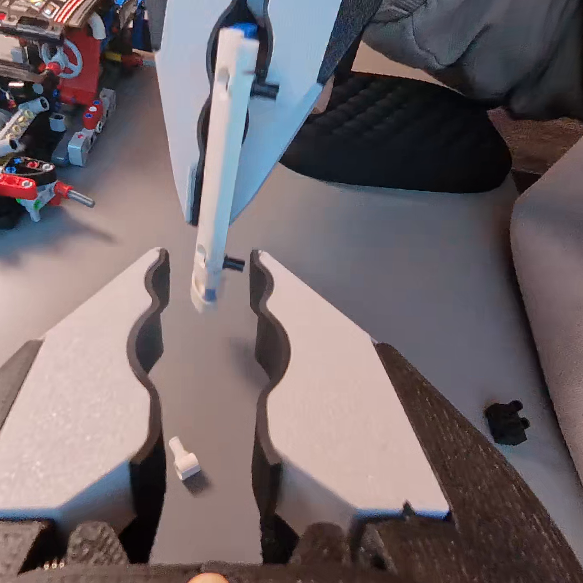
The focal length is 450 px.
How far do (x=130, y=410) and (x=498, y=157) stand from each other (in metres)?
0.344

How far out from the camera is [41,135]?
250 mm

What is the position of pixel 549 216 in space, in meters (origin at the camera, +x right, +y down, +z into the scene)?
(0.135, -0.040, 0.272)

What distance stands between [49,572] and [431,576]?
0.154ft

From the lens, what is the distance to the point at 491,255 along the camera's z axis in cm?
30.8

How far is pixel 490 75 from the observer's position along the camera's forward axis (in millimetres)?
332

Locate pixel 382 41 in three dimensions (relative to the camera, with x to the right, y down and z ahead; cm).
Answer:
(5.3, -15.8, 30.0)

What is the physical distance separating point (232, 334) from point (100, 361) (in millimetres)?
135

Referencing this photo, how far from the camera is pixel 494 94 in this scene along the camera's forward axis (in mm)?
353

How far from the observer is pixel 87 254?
0.729 feet

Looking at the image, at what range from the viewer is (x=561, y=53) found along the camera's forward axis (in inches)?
13.05

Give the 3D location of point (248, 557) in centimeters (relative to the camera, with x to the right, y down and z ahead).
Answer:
(-1.7, 9.7, 16.1)

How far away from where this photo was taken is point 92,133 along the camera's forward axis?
0.266 meters

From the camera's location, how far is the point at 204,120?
165mm

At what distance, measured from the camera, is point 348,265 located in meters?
0.269
